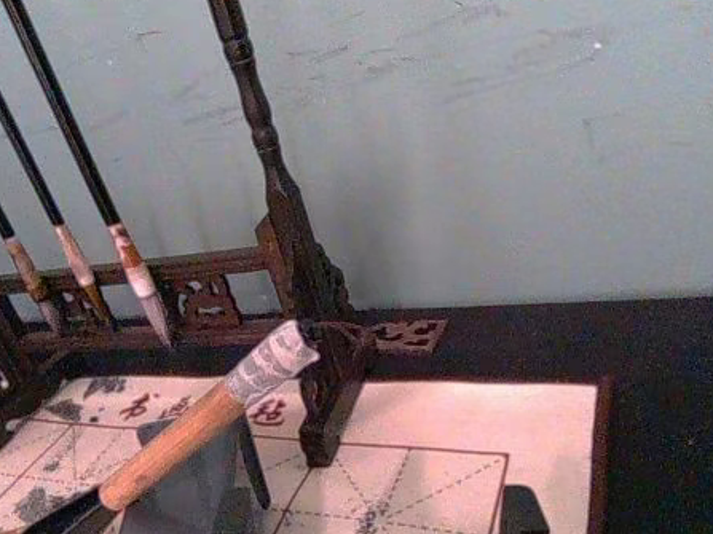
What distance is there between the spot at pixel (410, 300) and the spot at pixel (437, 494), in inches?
7.3 inches

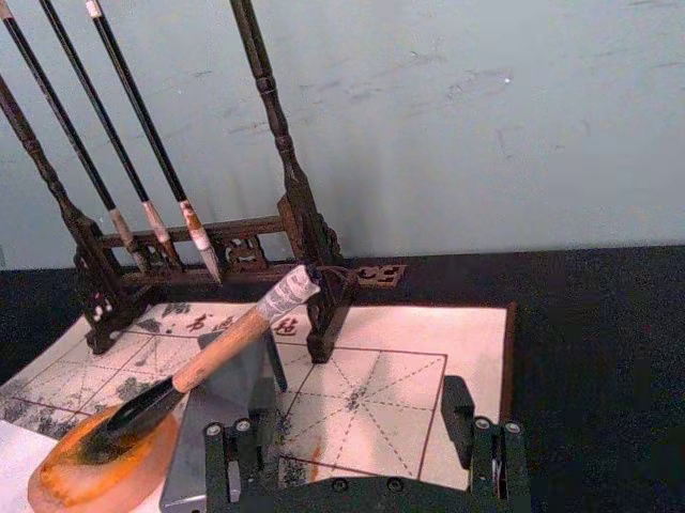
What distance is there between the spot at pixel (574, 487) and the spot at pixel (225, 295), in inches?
14.0 inches

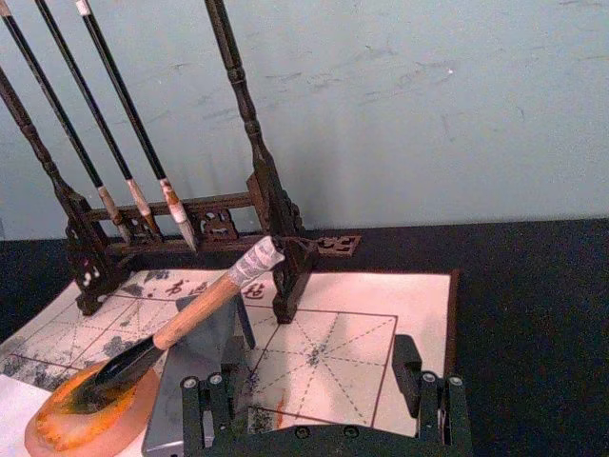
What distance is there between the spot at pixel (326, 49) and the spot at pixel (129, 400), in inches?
13.4 inches

